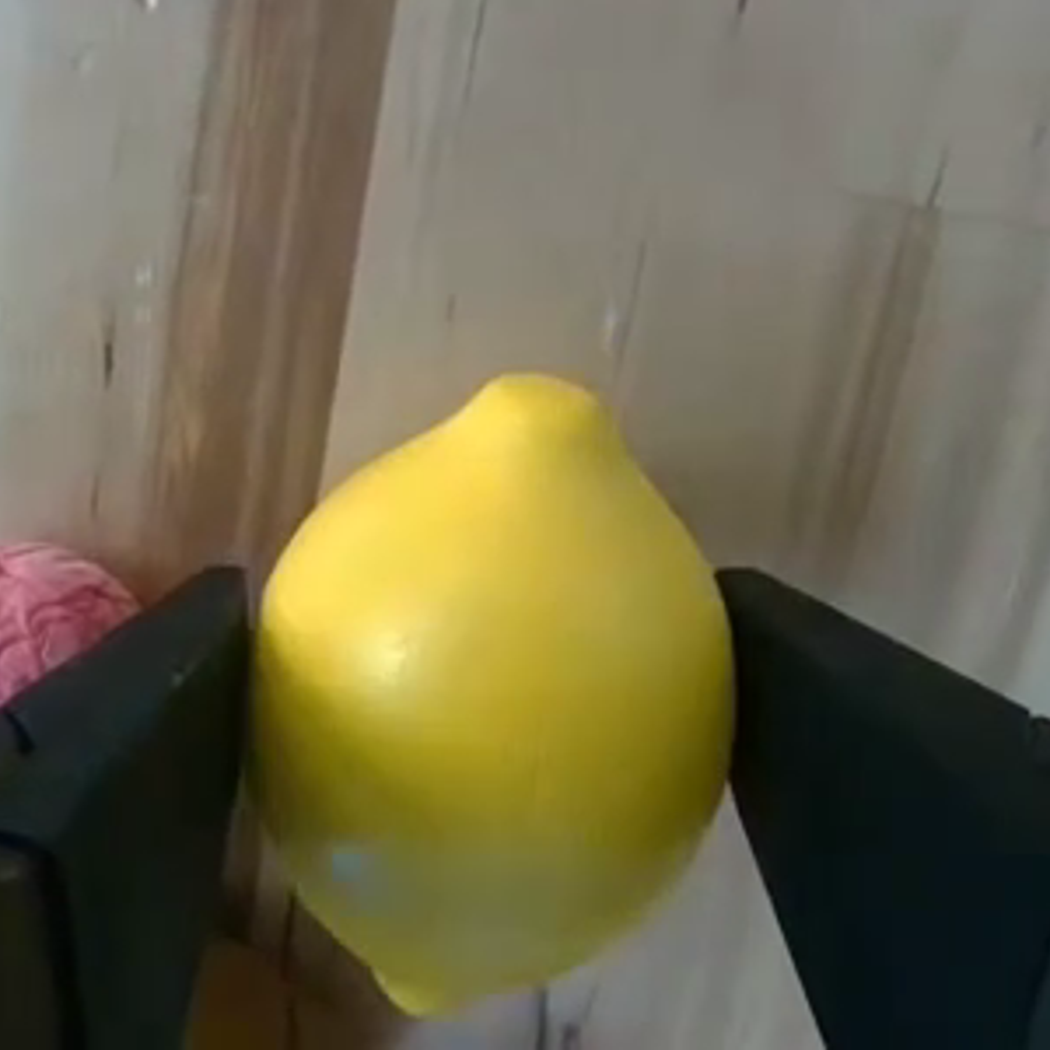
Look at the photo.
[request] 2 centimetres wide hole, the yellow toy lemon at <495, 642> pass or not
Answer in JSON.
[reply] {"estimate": false}
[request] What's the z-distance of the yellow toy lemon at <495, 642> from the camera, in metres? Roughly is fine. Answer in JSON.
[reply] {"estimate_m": 0.09}
